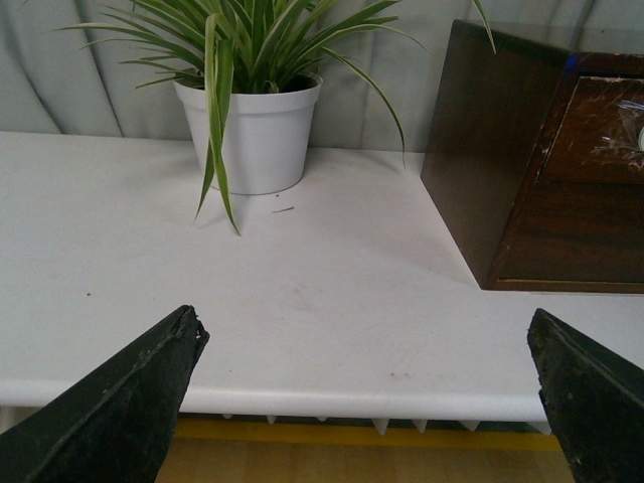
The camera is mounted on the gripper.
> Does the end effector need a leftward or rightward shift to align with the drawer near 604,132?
right
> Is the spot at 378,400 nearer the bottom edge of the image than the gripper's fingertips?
yes
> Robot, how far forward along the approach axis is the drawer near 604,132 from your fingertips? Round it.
9 inches
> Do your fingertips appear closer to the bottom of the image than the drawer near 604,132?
yes
